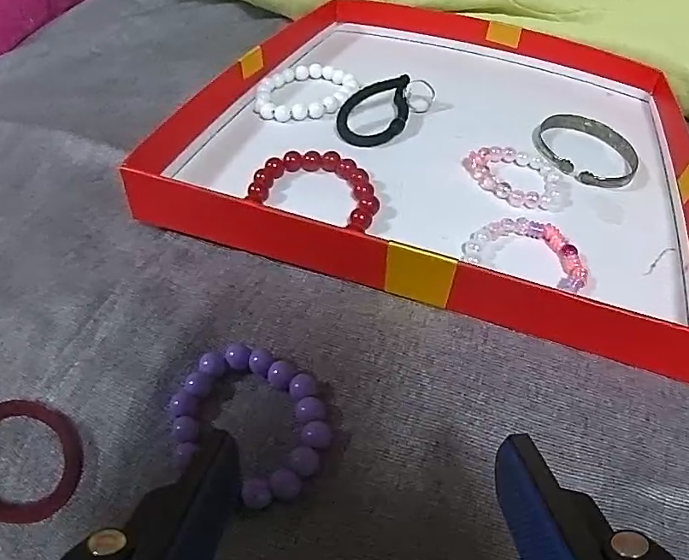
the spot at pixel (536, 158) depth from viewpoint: 26 cm
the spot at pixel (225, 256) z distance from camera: 22 cm
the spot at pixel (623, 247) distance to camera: 22 cm
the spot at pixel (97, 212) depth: 24 cm
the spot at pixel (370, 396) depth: 17 cm
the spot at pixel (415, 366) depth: 18 cm
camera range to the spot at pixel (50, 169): 26 cm
